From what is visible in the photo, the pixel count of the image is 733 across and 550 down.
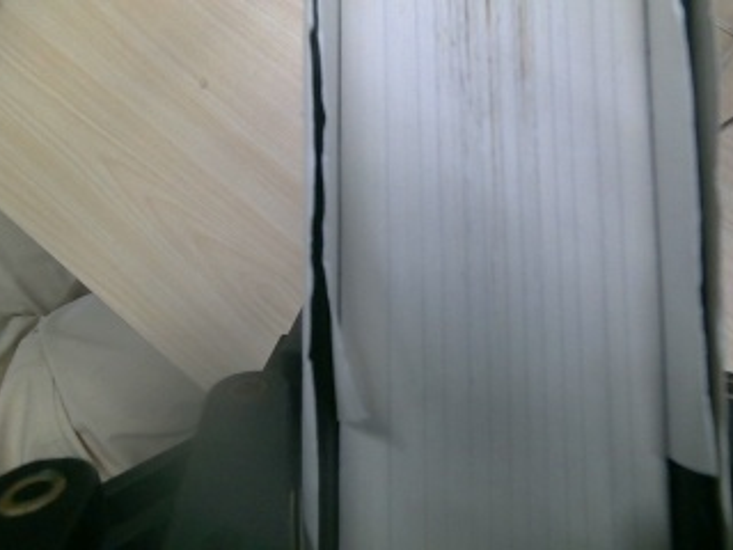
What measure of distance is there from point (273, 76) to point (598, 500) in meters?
0.31

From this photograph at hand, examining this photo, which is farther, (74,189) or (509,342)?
(74,189)

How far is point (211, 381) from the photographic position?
321 mm

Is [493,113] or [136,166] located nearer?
[493,113]

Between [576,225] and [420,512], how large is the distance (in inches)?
1.70

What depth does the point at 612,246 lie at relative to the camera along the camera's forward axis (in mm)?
62

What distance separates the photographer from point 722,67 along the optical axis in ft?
0.87

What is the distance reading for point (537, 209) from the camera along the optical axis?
0.06 meters

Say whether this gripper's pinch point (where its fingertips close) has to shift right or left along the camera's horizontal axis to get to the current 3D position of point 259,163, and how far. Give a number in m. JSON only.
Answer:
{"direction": "left", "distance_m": 0.085}

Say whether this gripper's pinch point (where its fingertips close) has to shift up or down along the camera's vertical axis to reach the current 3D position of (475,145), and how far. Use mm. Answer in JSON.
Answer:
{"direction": "up", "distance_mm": 24}

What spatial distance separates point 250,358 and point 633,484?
278 millimetres

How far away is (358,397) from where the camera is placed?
67 millimetres

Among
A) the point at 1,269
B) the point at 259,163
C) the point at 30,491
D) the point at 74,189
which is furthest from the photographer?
the point at 1,269

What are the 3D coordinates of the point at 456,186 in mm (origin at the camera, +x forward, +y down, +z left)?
(66, -12, -12)

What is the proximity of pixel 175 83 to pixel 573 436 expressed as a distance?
34.1 cm

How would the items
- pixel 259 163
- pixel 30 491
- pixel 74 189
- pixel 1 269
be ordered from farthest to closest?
1. pixel 1 269
2. pixel 74 189
3. pixel 259 163
4. pixel 30 491

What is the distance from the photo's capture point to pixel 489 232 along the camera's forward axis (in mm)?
65

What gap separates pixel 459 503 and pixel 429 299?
0.03m

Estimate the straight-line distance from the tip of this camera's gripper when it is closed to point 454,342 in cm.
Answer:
4.6

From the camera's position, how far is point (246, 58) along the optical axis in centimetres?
32.3

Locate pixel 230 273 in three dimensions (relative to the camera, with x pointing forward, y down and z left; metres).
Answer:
(0.322, -0.001, 0.084)

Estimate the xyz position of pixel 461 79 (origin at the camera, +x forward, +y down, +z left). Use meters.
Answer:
(0.066, -0.026, -0.013)

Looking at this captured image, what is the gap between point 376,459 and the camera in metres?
0.07

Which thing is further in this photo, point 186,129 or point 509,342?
point 186,129

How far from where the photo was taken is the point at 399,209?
6.7 centimetres

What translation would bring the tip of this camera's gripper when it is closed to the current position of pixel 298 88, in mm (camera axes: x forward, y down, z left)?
(204, -123, 60)
